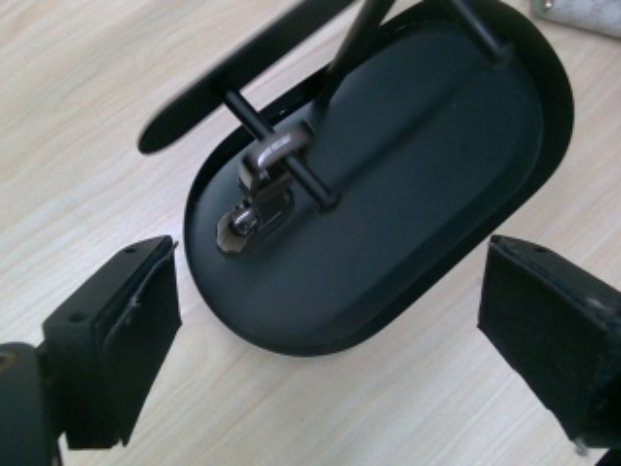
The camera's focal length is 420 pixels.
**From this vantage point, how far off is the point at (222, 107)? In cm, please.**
Seen from the camera, the point at (222, 107) lies at a depth of 28.7 centimetres.

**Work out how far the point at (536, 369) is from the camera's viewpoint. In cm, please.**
The point at (536, 369) has a depth from the camera of 8.2 centimetres.

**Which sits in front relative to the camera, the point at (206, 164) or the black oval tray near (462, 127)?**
Of the two, the point at (206, 164) and the black oval tray near (462, 127), the one nearest the camera is the point at (206, 164).

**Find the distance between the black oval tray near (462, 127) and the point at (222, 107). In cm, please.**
Going straight from the black oval tray near (462, 127) to the point at (222, 107) covers 17.5 centimetres.

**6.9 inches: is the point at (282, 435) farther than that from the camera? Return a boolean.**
true

